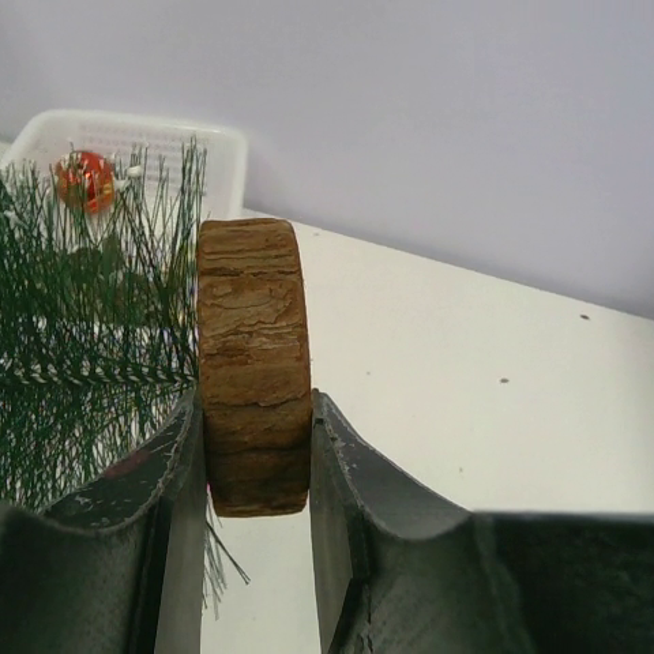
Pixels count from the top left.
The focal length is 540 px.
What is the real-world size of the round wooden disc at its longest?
approx. 8cm
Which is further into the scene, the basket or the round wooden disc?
the basket
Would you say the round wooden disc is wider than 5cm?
no
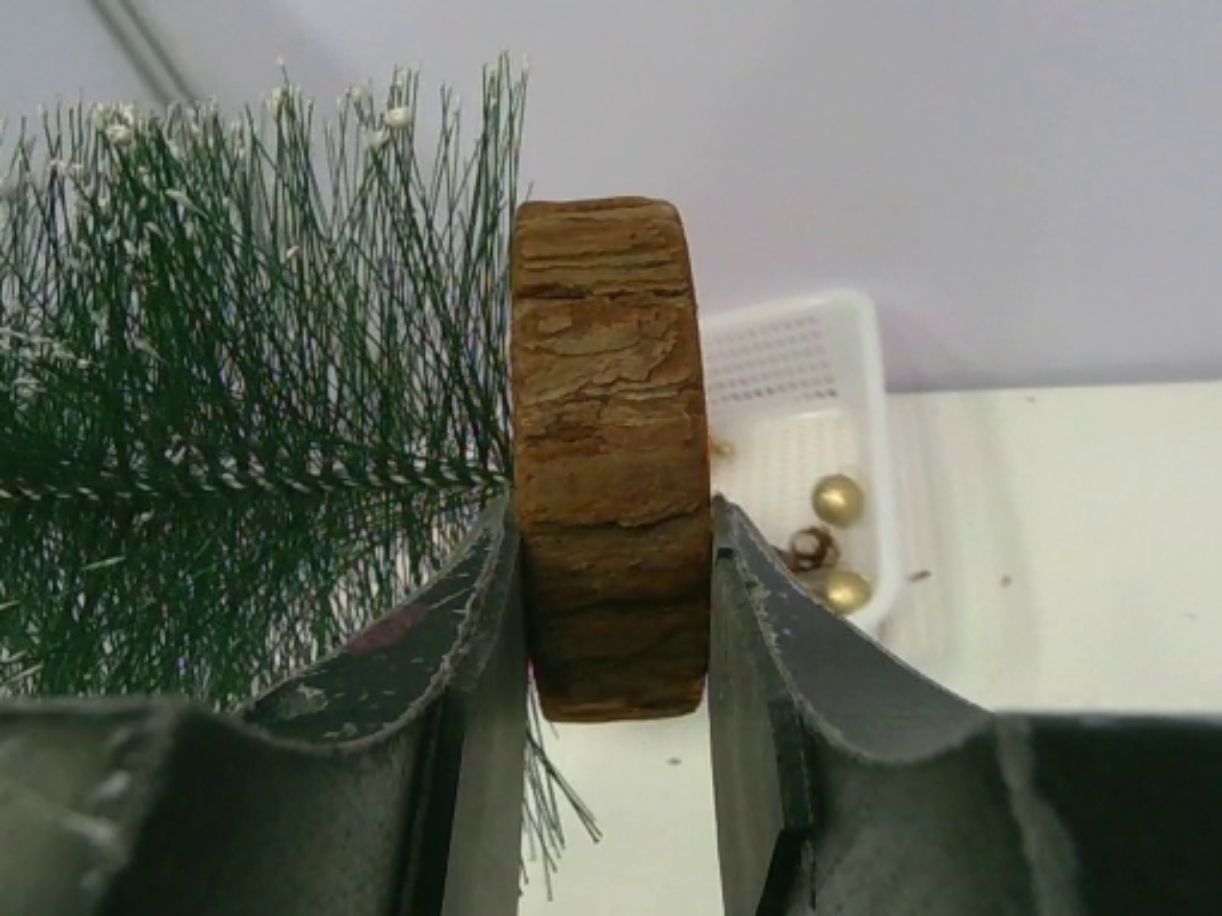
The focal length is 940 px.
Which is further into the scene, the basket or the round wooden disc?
the basket
